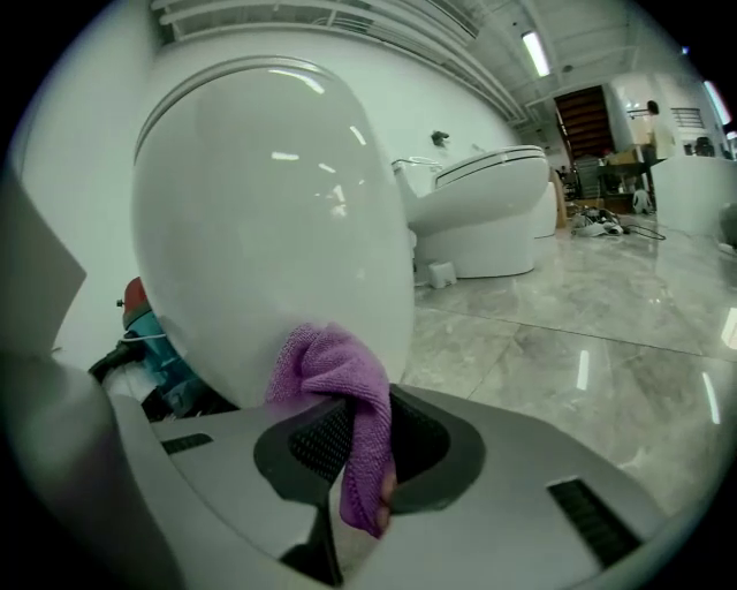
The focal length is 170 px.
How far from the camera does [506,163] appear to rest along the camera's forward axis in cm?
38.6

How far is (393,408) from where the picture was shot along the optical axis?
0.286ft

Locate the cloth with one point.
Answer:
(340,375)

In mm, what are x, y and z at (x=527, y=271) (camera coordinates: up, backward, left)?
(103, -550, -624)

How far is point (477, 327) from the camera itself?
35.2 centimetres

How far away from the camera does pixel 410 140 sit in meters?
1.103

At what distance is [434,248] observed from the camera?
80.5 cm

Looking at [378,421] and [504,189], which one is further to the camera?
[504,189]

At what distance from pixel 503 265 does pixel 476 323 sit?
39.2 centimetres

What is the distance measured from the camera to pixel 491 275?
62.8 centimetres

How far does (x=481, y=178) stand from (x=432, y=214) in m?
0.253

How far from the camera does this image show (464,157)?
1.457 m

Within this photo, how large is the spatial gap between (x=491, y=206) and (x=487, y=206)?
0.041 feet

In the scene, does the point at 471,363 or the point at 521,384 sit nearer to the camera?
the point at 521,384

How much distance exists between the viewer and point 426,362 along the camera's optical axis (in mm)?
310

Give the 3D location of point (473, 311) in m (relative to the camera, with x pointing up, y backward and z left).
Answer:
(-0.039, -0.425, -0.275)

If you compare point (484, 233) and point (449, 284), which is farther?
point (449, 284)

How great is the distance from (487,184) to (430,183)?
0.379 meters
